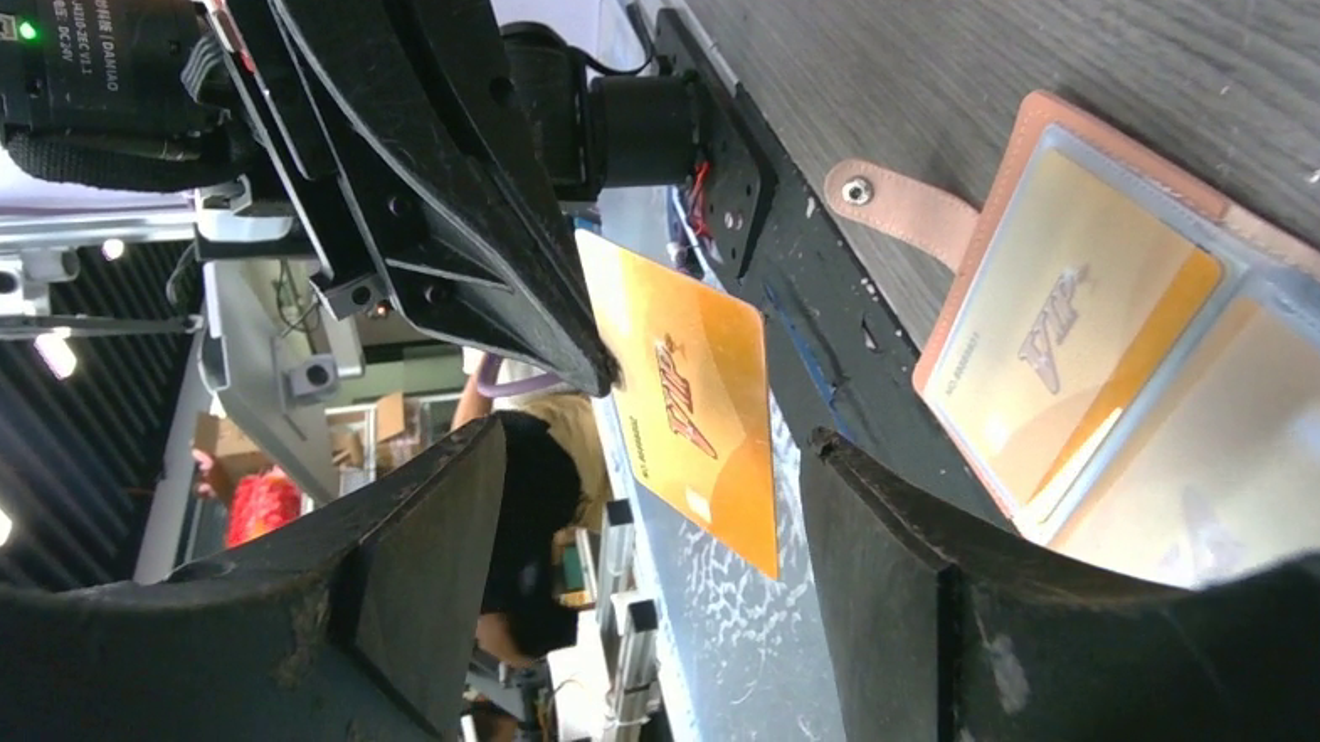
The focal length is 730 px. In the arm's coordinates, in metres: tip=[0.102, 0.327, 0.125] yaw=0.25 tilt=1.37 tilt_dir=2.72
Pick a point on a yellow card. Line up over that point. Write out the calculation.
Yellow card: pixel (680, 330)
Going straight down, the gripper lands at: (750, 426)
Offset right in the image ≈ -0.013 m
Offset up in the image ≈ 0.019 m
Image right, in the arm's axes = (cos(yaw), sin(yaw)) = (cos(0.25), sin(0.25)) = (0.969, 0.247)
Image up, in the arm's axes = (-sin(yaw), cos(yaw)) = (-0.247, 0.969)
Move = offset right × image right + offset up × image up = -0.013 × (0.969, 0.247) + 0.019 × (-0.247, 0.969) = (-0.017, 0.015) m
New position = tip + move = (0.102, 0.327) + (-0.017, 0.015) = (0.085, 0.342) m
Length of the move = √((-0.017)² + 0.015²) = 0.023 m
Lined up already (within 0.02 m)? 0.023 ≥ 0.02, so no
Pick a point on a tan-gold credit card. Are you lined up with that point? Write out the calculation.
Tan-gold credit card: pixel (1095, 283)
Going straight down, the gripper lands at: (750, 426)
Offset right in the image ≈ 0.002 m
Offset up in the image ≈ 0.027 m
Image right, in the arm's axes = (cos(yaw), sin(yaw)) = (cos(0.25), sin(0.25)) = (0.969, 0.247)
Image up, in the arm's axes = (-sin(yaw), cos(yaw)) = (-0.247, 0.969)
Move = offset right × image right + offset up × image up = 0.002 × (0.969, 0.247) + 0.027 × (-0.247, 0.969) = (-0.005, 0.027) m
New position = tip + move = (0.102, 0.327) + (-0.005, 0.027) = (0.097, 0.354) m
Length of the move = √((-0.005)² + 0.027²) = 0.027 m
Lined up (within 0.02 m)? 0.027 ≥ 0.02, so no
